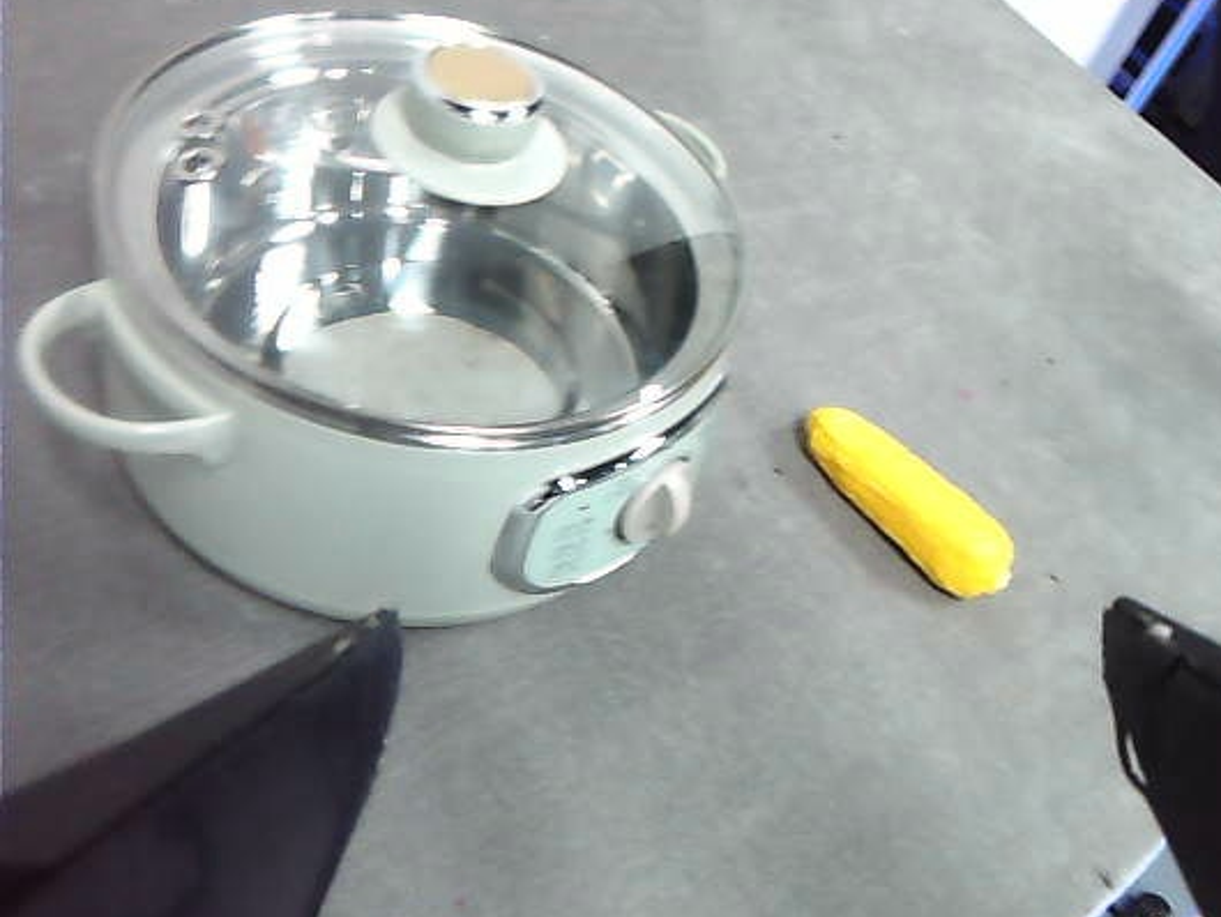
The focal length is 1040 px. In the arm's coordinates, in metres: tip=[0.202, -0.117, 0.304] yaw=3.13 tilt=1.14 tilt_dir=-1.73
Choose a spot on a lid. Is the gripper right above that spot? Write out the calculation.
Lid: at (425, 173)
Spot straight below the gripper: below the image
Gap right in the image ≈ -0.082 m
Gap up in the image ≈ 0.245 m
Image right, in the arm's axes = (cos(yaw), sin(yaw)) = (cos(3.13), sin(3.13)) = (-1.000, 0.012)
Image up, in the arm's axes = (-sin(yaw), cos(yaw)) = (-0.012, -1.000)
Move = gap right × image right + gap up × image up = -0.082 × (-1.000, 0.012) + 0.245 × (-0.012, -1.000) = (0.079, -0.246) m
Target = tip + move = (0.202, -0.117) + (0.079, -0.246) = (0.281, -0.363) m
Length of the move = √(0.079² + (-0.246)²) = 0.258 m
Lined up (within 0.02 m)? 0.258 ≥ 0.02, so no
